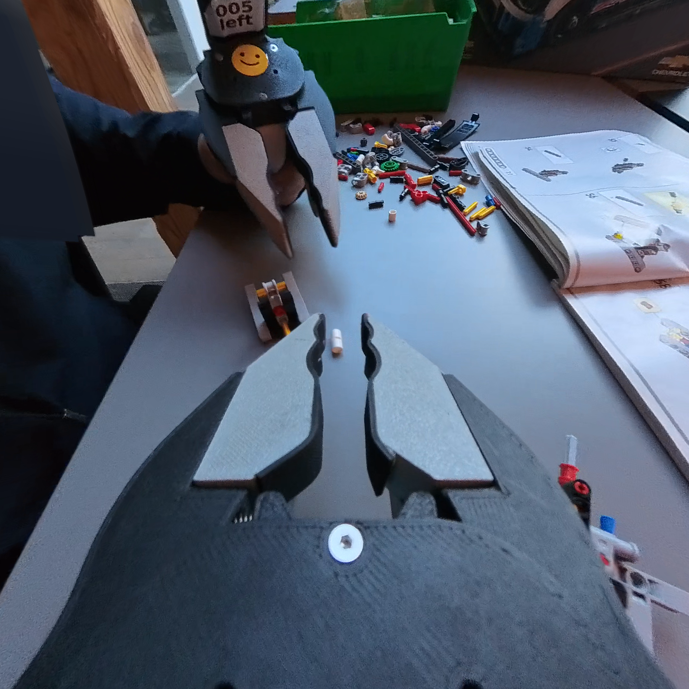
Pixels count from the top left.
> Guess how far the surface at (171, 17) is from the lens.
343.3cm.
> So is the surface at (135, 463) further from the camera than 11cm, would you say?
Yes.
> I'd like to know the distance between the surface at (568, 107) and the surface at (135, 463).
65.9cm.
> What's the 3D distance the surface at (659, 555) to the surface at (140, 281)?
166.7cm.
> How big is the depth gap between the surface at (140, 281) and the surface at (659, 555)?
120.2cm.
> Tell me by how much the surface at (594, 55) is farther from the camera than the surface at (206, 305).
22.3cm.
